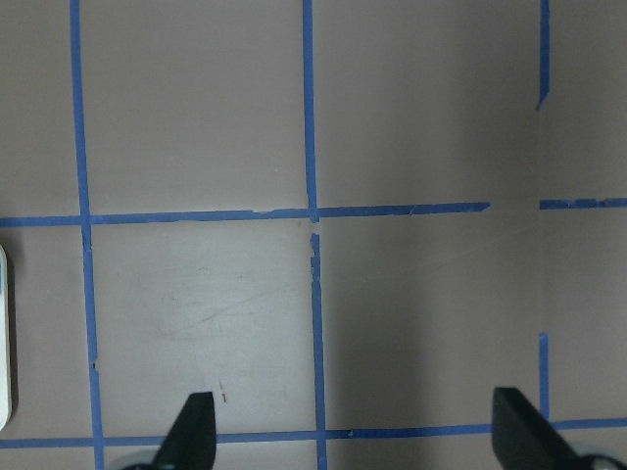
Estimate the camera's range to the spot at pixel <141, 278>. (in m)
0.483 meters
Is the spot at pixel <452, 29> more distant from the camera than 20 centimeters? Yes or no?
yes
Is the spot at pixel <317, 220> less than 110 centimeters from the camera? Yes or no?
yes
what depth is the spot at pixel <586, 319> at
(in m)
0.483 meters
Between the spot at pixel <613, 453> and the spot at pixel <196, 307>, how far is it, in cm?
47.8 centimeters
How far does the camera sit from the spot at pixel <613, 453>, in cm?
49.0 centimeters
